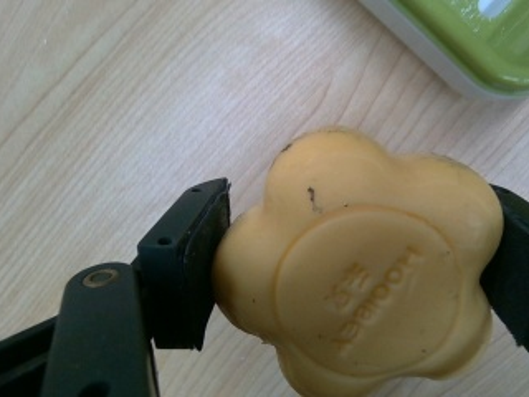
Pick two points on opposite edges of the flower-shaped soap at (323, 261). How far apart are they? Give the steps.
True span ~ 5.0 cm
Opposite edges: (219, 249), (478, 280)
Span in the image = sqrt((478 - 219)**2 + (280 - 249)**2) = 261 px
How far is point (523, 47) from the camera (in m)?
0.112
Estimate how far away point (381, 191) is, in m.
0.061
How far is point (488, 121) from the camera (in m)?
0.149
